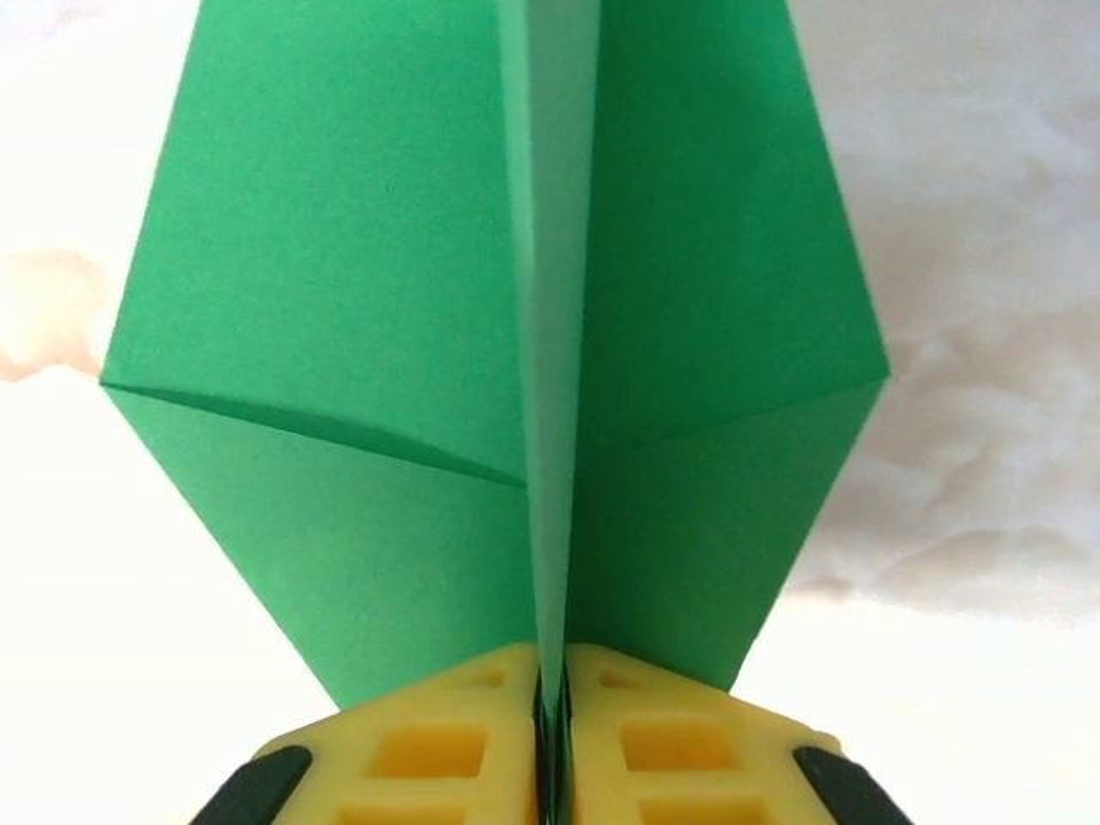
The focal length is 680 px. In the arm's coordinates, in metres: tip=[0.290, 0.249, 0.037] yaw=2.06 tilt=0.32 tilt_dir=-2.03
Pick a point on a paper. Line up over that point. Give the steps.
Paper: at (499, 348)
Going straight down, the gripper lands at: (584, 585)
Error right in the picture ≈ -0.003 m
Error up in the picture ≈ 0.047 m
Picture right, in the arm's axes = (cos(yaw), sin(yaw)) = (cos(2.06), sin(2.06)) = (-0.470, 0.883)
Picture up, in the arm's axes = (-sin(yaw), cos(yaw)) = (-0.883, -0.470)
Move = error right · picture right + error up · picture up = -0.003 · (-0.470, 0.883) + 0.047 · (-0.883, -0.470) = (-0.040, -0.025) m
Target = tip + move = (0.290, 0.249) + (-0.040, -0.025) = (0.250, 0.224) m
Distance to move = √((-0.040)² + (-0.025)²) = 0.047 m
Lined up before the move (within 0.02 m)? 0.047 ≥ 0.02, so no
